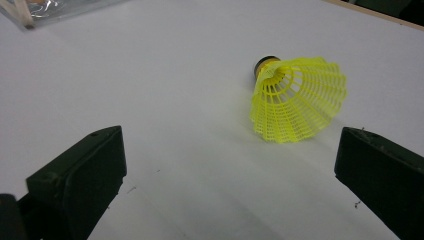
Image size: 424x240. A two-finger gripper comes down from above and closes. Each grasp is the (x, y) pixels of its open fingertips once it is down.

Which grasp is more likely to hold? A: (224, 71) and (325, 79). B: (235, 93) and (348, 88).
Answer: B

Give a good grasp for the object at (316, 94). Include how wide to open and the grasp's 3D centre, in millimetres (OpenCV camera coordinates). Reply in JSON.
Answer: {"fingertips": [[263, 52], [327, 129]], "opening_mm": 84, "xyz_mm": [57, -25, 158]}

